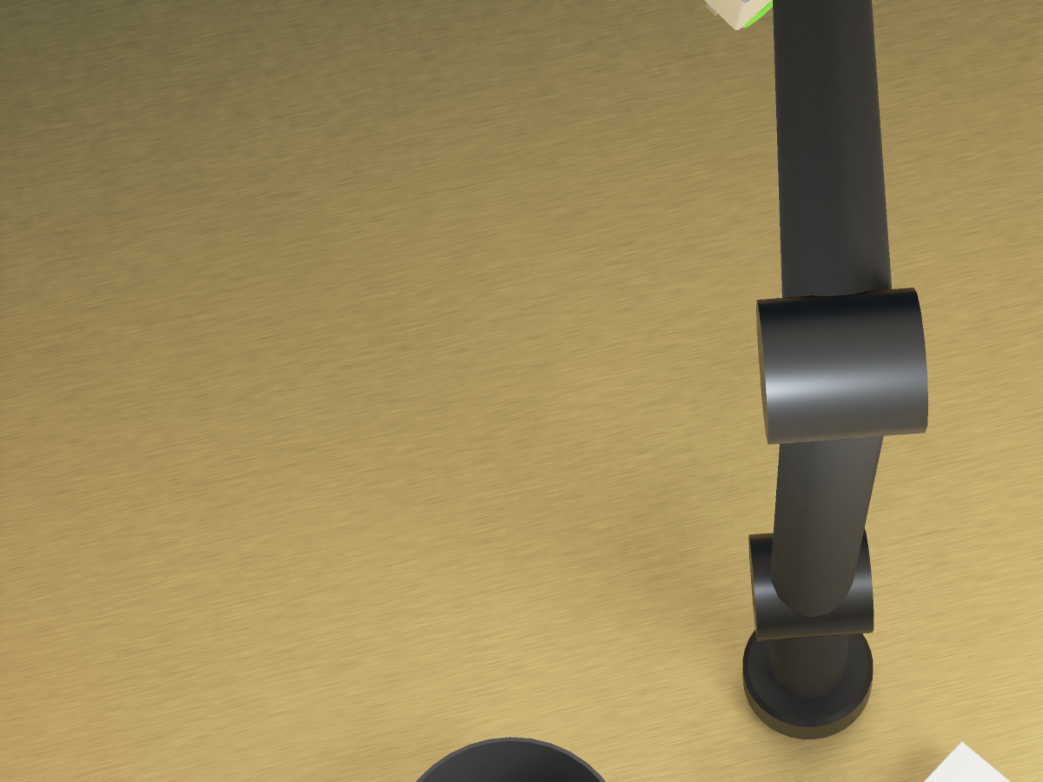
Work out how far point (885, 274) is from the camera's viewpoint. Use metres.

I'd say 1.38 m.

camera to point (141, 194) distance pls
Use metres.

2.26 m.

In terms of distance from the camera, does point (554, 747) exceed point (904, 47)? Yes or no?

No.

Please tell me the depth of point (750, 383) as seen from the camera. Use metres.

About 2.13 m.

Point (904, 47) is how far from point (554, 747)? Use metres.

About 0.71 m, straight-line.

